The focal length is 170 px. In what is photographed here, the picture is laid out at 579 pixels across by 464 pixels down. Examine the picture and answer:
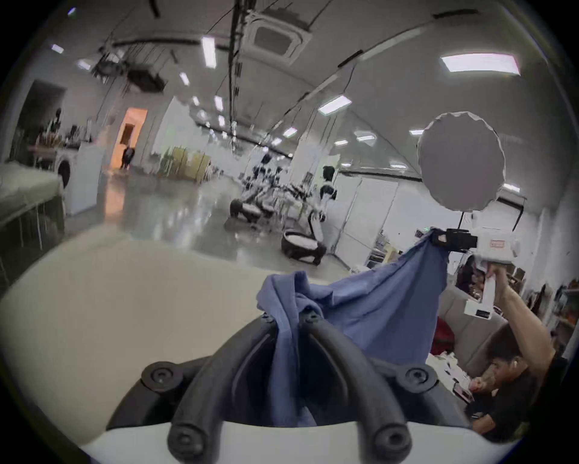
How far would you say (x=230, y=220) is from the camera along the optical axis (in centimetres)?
349.9

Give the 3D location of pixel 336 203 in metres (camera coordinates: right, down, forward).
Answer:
(1.116, -0.689, 3.969)

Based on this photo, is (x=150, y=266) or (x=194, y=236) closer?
(x=150, y=266)

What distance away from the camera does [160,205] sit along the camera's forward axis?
2.748 meters

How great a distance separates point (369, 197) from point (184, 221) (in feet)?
11.048

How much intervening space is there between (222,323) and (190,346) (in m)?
0.144

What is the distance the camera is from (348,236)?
3.344m

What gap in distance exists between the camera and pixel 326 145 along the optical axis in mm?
5673

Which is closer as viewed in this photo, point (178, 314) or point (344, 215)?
point (178, 314)

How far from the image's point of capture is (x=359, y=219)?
3.169m

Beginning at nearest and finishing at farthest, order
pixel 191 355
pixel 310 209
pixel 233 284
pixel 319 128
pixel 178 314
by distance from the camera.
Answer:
pixel 191 355
pixel 178 314
pixel 233 284
pixel 310 209
pixel 319 128

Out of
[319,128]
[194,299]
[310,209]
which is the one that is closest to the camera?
[194,299]

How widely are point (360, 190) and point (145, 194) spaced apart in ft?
15.541

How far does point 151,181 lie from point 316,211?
5213mm

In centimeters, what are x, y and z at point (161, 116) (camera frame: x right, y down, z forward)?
(-458.7, -413.1, 403.0)

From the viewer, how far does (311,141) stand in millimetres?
5551

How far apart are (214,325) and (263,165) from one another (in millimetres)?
3526

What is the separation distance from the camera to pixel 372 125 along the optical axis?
575.1 centimetres

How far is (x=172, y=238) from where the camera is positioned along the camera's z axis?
1.855 meters

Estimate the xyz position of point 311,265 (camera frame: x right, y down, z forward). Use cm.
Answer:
(34.0, 52.0, 265.0)

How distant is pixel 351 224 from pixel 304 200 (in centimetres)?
144.5

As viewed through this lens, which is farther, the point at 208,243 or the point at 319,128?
the point at 319,128

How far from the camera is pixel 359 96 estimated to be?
4339 mm
